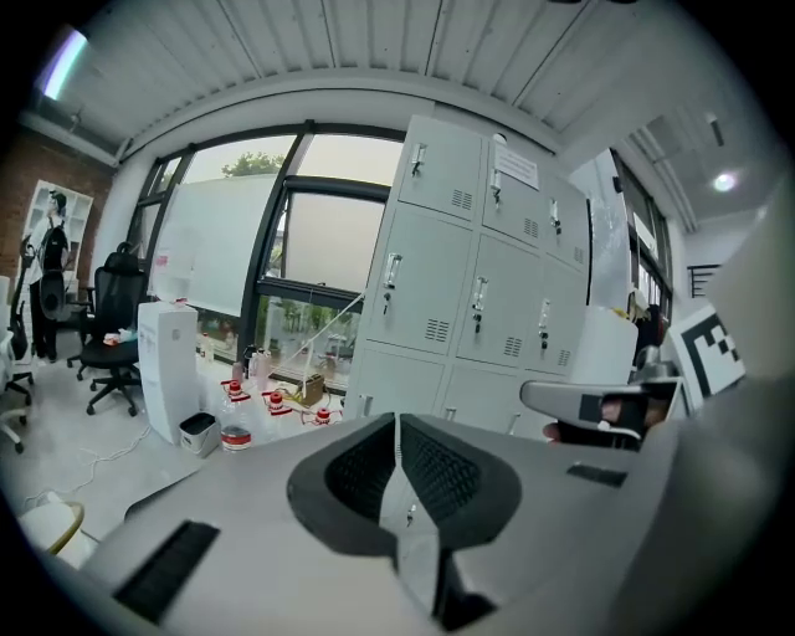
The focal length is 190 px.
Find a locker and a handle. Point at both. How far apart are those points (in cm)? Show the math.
Locker: at (424, 266), depth ≈ 56.3 cm
Handle: at (393, 261), depth ≈ 55.5 cm
Difference in the image plane ≈ 9.6 cm
Depth difference = 56.3 − 55.5 = 0.8 cm
Straight-line distance = √(difference in the image plane² + depth difference²) = √(9.6² + 0.8²) = 9.6 cm
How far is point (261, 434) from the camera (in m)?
0.743
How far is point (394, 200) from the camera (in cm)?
54.6
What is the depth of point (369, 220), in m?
1.343
